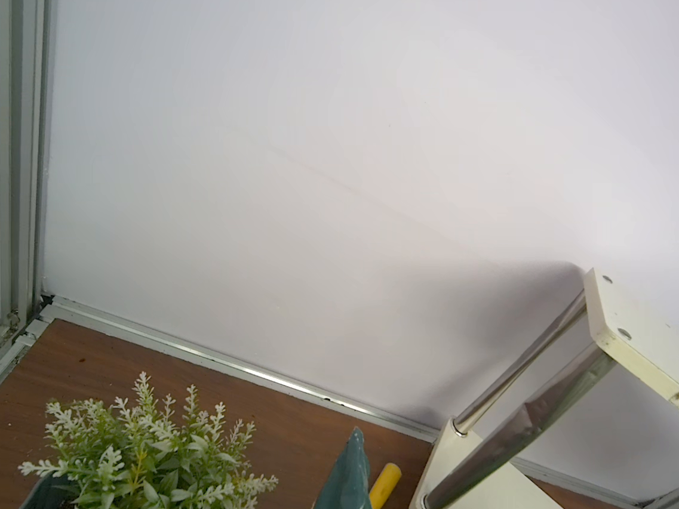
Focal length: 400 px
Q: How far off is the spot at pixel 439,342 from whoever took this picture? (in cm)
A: 54.6cm
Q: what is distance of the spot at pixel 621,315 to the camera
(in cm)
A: 36.2cm
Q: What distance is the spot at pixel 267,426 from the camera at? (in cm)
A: 50.5cm
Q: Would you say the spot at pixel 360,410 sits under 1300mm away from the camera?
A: Yes
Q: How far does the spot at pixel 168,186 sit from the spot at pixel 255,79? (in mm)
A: 147mm
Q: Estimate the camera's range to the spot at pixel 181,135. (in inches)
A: 16.5in
